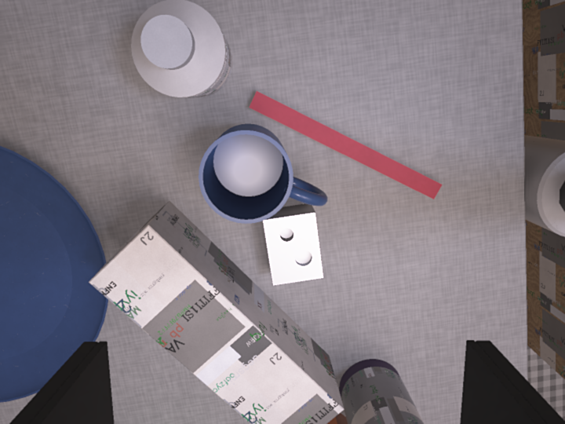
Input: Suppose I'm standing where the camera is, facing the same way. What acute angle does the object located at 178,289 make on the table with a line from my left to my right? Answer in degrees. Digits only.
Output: 47
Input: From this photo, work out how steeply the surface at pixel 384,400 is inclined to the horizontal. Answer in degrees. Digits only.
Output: 90
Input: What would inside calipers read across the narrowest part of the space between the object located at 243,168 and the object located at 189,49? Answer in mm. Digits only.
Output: 33
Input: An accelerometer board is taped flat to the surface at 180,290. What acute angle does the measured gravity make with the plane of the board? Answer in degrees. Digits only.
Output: 90
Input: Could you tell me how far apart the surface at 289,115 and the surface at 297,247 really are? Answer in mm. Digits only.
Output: 119
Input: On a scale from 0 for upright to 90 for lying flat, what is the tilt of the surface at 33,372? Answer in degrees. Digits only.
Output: 71
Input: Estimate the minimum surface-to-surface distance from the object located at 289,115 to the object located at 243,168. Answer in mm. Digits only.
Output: 10
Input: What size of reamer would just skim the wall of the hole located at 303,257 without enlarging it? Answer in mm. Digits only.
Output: 16
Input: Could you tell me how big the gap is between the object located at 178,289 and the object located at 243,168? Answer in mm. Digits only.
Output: 44
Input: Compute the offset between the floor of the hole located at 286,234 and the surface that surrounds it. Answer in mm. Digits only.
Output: 11
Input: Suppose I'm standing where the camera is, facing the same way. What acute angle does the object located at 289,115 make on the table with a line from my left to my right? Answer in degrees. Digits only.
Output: 26
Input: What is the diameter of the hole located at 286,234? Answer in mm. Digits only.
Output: 13
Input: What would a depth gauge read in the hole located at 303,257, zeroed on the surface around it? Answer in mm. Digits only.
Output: 7
